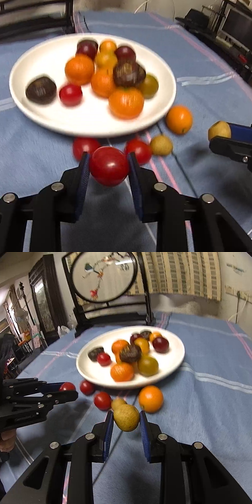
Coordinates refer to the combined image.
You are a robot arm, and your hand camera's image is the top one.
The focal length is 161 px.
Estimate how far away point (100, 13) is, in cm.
53.7
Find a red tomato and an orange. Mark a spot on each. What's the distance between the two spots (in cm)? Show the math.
Red tomato: at (109, 166), depth ≈ 10.4 cm
Orange: at (179, 119), depth ≈ 19.0 cm
Gap across the image ≈ 9.5 cm
Depth gap = 19.0 − 10.4 = 8.6 cm
Total distance = √(gap across the image² + depth gap²) = √(9.5² + 8.6²) = 12.8 cm
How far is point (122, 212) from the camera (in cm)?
13.9
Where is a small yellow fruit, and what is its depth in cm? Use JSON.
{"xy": [161, 145], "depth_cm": 17.3}
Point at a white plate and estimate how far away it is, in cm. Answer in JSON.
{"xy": [58, 118], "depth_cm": 19.3}
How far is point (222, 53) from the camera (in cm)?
82.5
